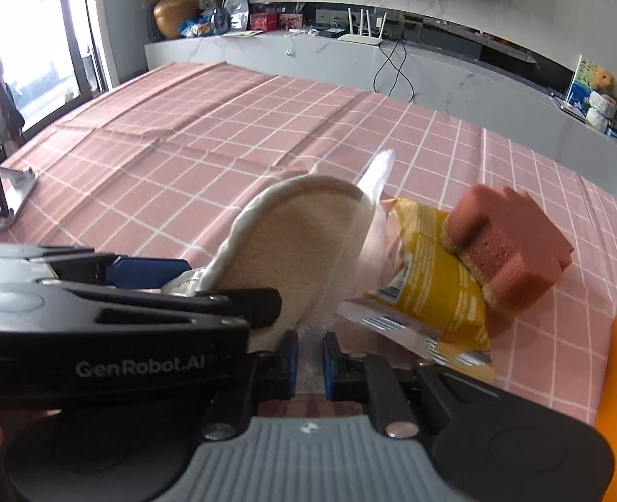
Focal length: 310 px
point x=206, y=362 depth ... 3.5 inches
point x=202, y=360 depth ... 3.4 inches
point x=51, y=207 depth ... 10.6 inches
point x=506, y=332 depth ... 6.7 inches
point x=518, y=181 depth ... 11.2 inches
